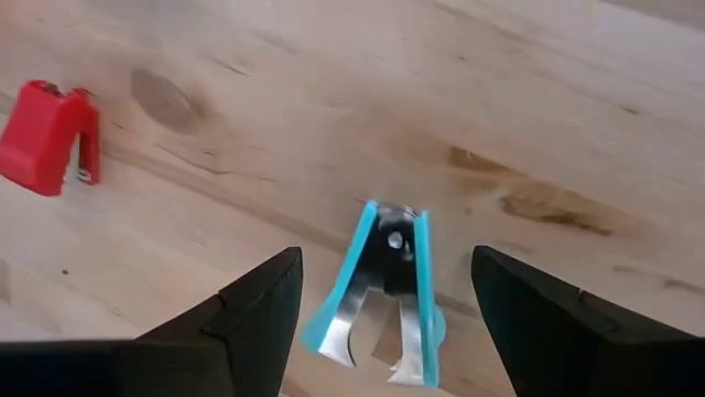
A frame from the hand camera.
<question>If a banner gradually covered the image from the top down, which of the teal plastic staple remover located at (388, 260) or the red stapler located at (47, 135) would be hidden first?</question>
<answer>The red stapler</answer>
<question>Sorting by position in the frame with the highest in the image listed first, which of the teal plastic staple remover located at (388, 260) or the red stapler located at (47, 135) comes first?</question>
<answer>The red stapler</answer>
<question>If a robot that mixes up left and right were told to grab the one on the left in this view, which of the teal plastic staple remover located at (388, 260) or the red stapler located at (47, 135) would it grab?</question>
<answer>The teal plastic staple remover</answer>
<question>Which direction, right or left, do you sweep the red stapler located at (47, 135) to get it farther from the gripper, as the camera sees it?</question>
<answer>Left</answer>
